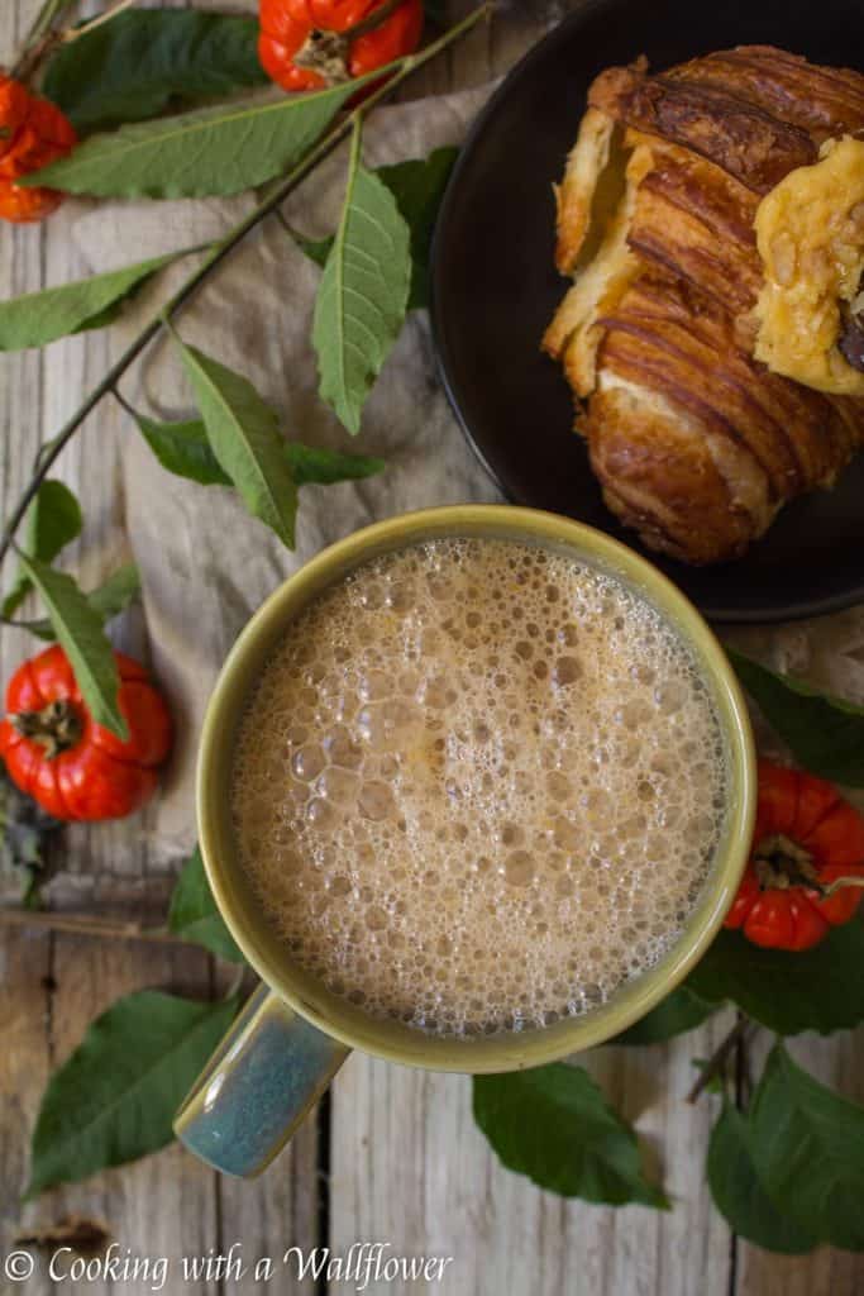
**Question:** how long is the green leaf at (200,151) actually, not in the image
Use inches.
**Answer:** 3.0

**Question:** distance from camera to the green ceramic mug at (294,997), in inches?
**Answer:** 12.2

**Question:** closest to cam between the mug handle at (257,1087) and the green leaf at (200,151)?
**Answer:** mug handle

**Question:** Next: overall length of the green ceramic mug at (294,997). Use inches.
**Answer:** 5.0

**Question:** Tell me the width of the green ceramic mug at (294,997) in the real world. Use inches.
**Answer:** 3.5

